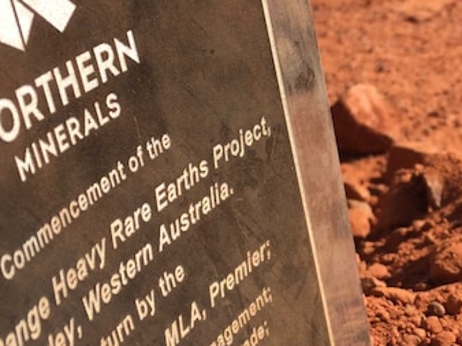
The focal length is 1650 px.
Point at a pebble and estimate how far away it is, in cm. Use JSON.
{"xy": [364, 122], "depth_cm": 109.1}
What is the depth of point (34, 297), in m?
0.620
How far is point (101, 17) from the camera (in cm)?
64.6
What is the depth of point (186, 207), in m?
0.682
